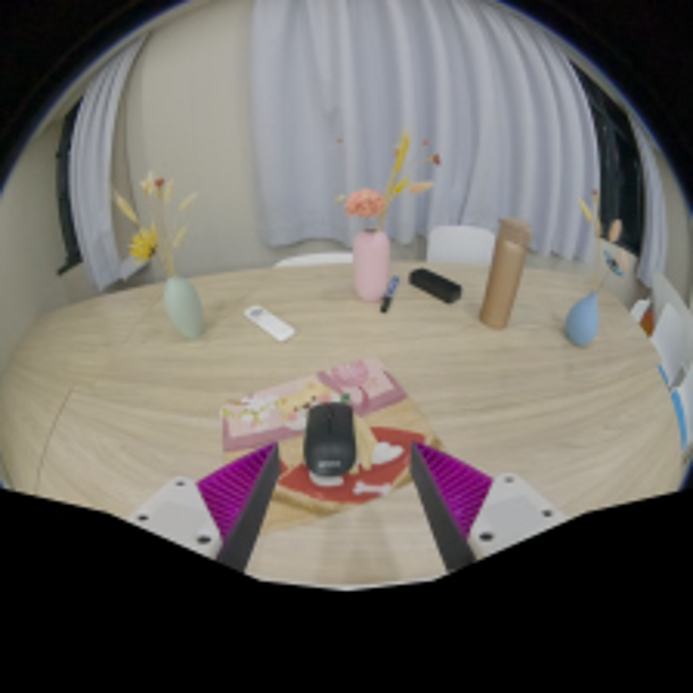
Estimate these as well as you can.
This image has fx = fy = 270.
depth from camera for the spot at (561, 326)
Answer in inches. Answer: Around 19.1in.
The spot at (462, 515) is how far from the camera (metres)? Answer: The camera is 0.082m from the spot at (462, 515).
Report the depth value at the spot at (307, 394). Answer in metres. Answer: It's roughly 0.378m from the lens.
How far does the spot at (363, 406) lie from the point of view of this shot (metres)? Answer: Close to 0.358m.
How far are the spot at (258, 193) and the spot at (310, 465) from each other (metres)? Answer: That's roughly 1.013m.
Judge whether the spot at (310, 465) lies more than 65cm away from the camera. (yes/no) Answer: No
